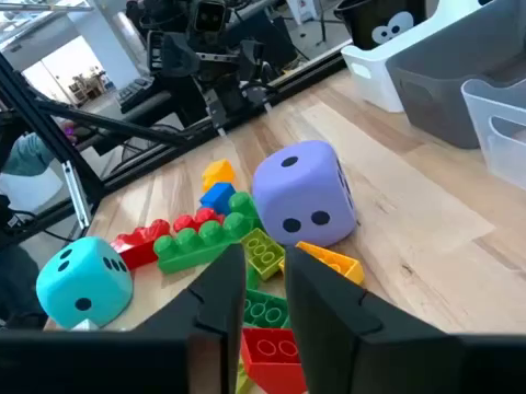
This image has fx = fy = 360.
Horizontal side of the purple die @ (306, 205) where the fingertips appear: left
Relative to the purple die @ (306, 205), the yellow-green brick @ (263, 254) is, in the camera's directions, 0.035 m to the left, 0.048 m down and 0.030 m forward.
